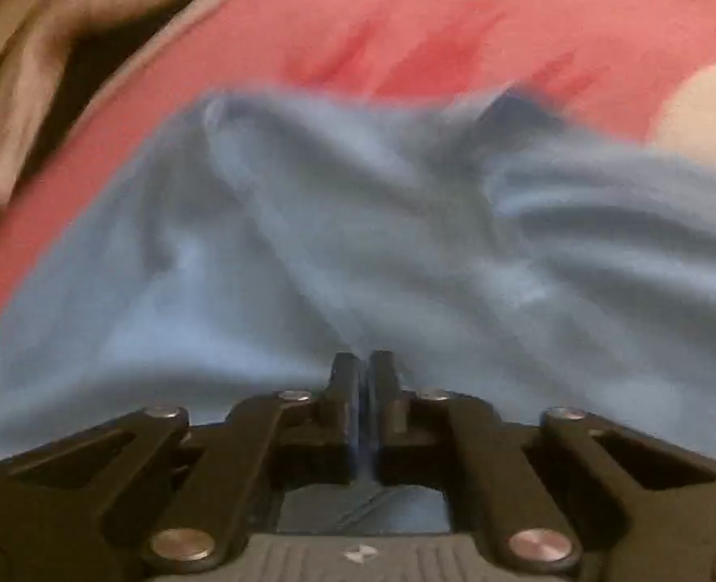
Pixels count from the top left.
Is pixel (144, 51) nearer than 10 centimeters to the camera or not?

No.

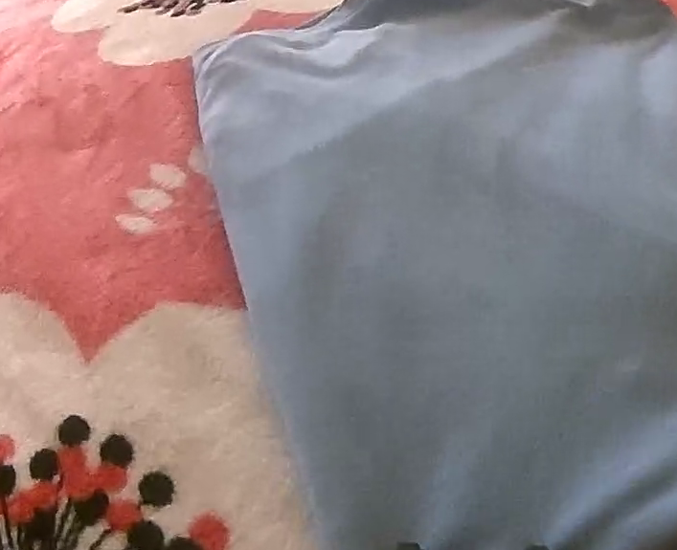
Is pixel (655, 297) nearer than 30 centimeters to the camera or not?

Yes.

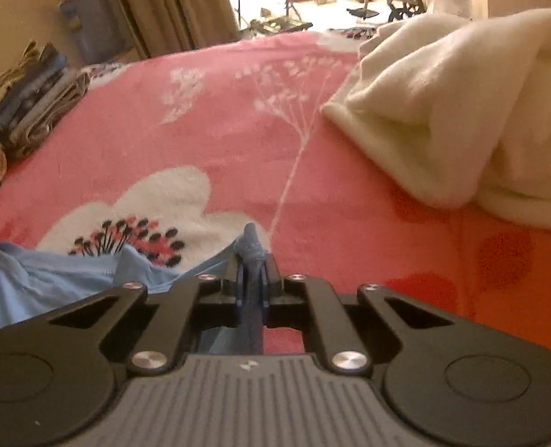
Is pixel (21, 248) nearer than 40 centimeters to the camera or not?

Yes.

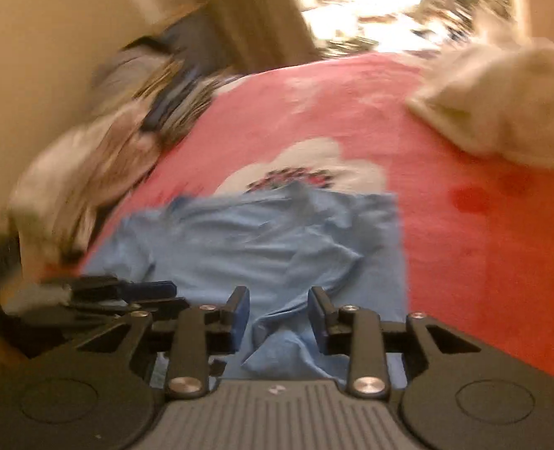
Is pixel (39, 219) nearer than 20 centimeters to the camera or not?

No.

